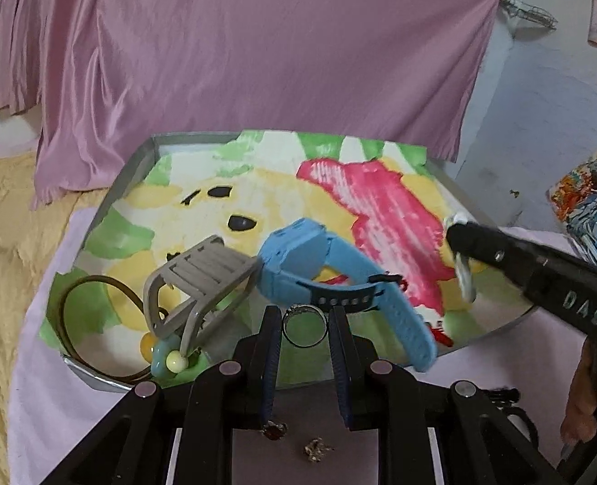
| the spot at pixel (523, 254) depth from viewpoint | 9.5 centimetres |
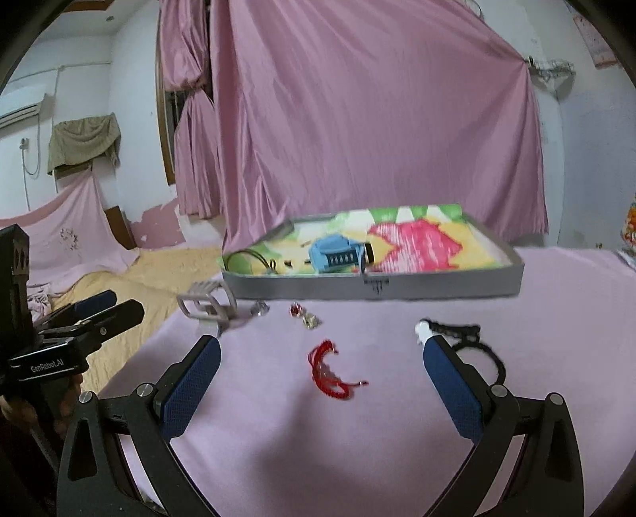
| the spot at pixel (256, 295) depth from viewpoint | 27.5 centimetres |
